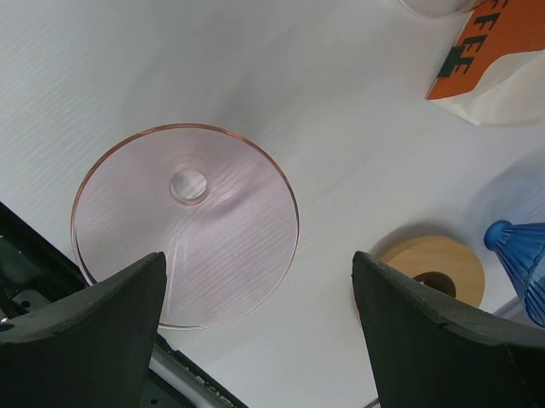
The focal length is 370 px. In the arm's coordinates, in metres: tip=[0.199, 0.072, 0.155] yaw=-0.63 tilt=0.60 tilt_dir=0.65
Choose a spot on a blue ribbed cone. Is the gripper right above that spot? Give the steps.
Blue ribbed cone: at (530, 270)
Spot straight below the gripper: (219, 177)
Offset right in the picture ≈ 0.229 m
Offset up in the picture ≈ -0.067 m
Picture right, in the arm's axes = (cos(yaw), sin(yaw)) = (cos(-0.63), sin(-0.63)) = (0.808, -0.589)
Picture up, in the arm's axes = (-sin(yaw), cos(yaw)) = (0.589, 0.808)
Move = offset right · picture right + offset up · picture up = 0.229 · (0.808, -0.589) + (-0.067) · (0.589, 0.808) = (0.146, -0.189) m
New position = tip + move = (0.199, 0.072) + (0.146, -0.189) = (0.345, -0.117) m
Length of the move = √(0.146² + (-0.189)²) = 0.239 m
Lined up (within 0.02 m)? 0.239 ≥ 0.02, so no
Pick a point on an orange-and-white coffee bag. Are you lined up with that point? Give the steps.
Orange-and-white coffee bag: at (482, 44)
Spot straight below the gripper: (219, 177)
Offset right in the picture ≈ 0.178 m
Offset up in the picture ≈ 0.093 m
Picture right, in the arm's axes = (cos(yaw), sin(yaw)) = (cos(-0.63), sin(-0.63)) = (0.808, -0.589)
Picture up, in the arm's axes = (-sin(yaw), cos(yaw)) = (0.589, 0.808)
Move = offset right · picture right + offset up · picture up = 0.178 · (0.808, -0.589) + 0.093 · (0.589, 0.808) = (0.199, -0.030) m
New position = tip + move = (0.199, 0.072) + (0.199, -0.030) = (0.398, 0.042) m
Length of the move = √(0.199² + (-0.030)²) = 0.201 m
Lined up (within 0.02 m)? 0.201 ≥ 0.02, so no
